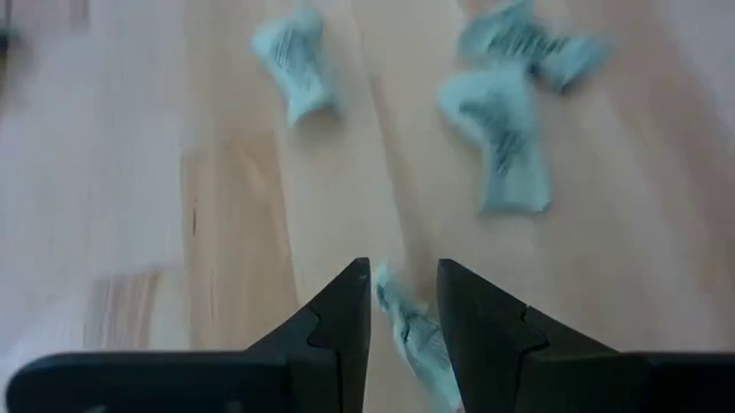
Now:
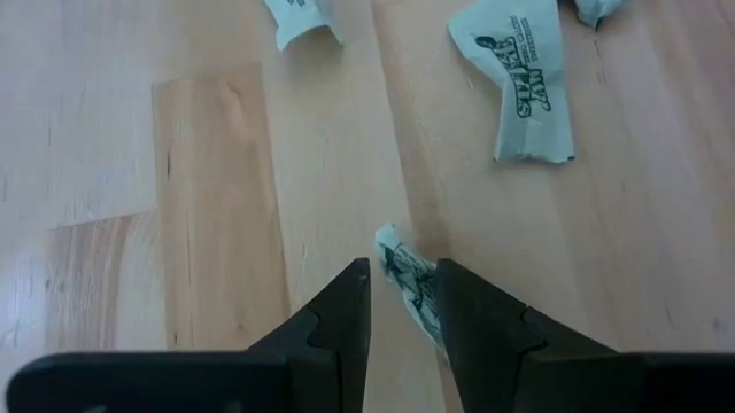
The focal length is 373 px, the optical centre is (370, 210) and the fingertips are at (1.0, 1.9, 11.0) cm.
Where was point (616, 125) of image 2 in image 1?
[585, 174]
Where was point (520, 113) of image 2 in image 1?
[500, 169]
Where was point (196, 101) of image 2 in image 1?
[219, 166]
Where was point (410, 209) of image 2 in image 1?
[407, 253]
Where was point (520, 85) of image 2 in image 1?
[498, 145]
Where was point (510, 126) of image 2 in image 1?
[492, 179]
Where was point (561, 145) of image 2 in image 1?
[537, 192]
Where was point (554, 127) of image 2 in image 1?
[530, 178]
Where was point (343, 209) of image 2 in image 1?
[348, 255]
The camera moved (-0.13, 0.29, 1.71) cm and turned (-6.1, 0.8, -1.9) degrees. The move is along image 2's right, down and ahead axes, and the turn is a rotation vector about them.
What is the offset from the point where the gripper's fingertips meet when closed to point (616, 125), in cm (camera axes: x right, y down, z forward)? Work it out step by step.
Same point in image 1: (585, 174)
Lens distortion: small
Corrected for the turn = (585, 174) rotated by (6.1, -0.8, 1.9) degrees = (583, 141)
Shift in x = 583 - 616 = -33 px
Pixels from centre = 583 - 370 = 213 px
Depth = (focal length * move right - pixels from centre * move ahead) / shift = (373 * (-0.13) - 213 * 1.71) / (-33) = (-48.49 - 364.23) / (-33) = -412.72 / (-33) = 12.5 cm
Right of the camera = (x - centre x) * depth / focal length = (616 - 370) * 12.5 / 373 = 8.2 cm
Down from the camera = (y - centre y) * depth / focal length = (125 - 210) * 12.5 / 373 = -2.8 cm
From the fingertips = (right, down, depth) - fingertips = (8.2, -2.8, 12.5) - (1.0, 1.9, 11.0) = (7.2, -4.7, 1.5) cm
If I closed now, would that point be between the fingertips? no
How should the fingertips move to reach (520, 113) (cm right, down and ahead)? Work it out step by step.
Same point in image 1: (500, 169)
Lens distortion: small
Corrected for the turn = (500, 169) rotated by (6.1, -0.8, 1.9) degrees = (498, 133)
Shift in x = 498 - 520 = -22 px
Pixels from centre = 498 - 370 = 128 px
Depth = (focal length * move right - pixels from centre * move ahead) / shift = (373 * (-0.13) - 128 * 1.71) / (-22) = (-48.49 - 218.88) / (-22) = -267.37 / (-22) = 12.2 cm
Right of the camera = (x - centre x) * depth / focal length = (520 - 370) * 12.2 / 373 = 4.9 cm
Down from the camera = (y - centre y) * depth / focal length = (113 - 210) * 12.2 / 373 = -3.2 cm
From the fingertips = (right, down, depth) - fingertips = (4.9, -3.2, 12.2) - (1.0, 1.9, 11.0) = (3.9, -5.1, 1.2) cm
If I closed now, would that point be between the fingertips? no
